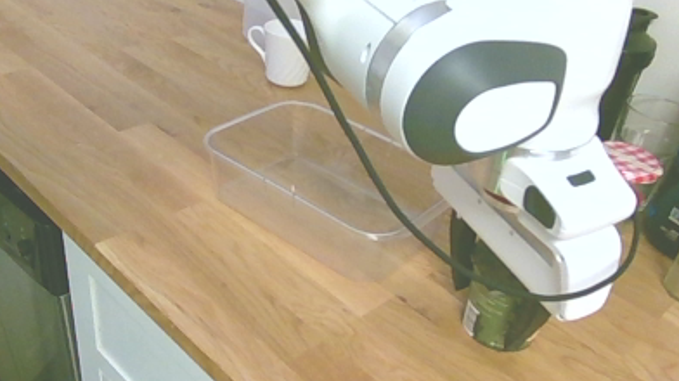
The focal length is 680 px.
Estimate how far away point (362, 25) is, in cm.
44.0
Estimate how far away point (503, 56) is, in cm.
38.7
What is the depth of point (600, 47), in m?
0.418
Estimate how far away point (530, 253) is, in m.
0.523
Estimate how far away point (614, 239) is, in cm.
47.6
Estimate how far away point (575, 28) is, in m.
0.406
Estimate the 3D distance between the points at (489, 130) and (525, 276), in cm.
17.1
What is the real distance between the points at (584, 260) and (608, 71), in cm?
12.7
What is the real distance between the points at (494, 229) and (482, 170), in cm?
7.3
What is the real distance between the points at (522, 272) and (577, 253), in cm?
7.4
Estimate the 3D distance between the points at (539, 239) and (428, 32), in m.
0.197
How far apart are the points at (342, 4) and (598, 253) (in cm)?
24.7
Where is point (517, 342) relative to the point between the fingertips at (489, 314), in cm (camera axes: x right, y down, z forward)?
0.9, 1.9, -5.0
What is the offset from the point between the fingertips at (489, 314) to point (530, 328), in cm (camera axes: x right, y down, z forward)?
1.7, 0.6, -6.4
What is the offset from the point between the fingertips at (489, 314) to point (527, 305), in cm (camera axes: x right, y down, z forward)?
0.6, -1.6, -8.5
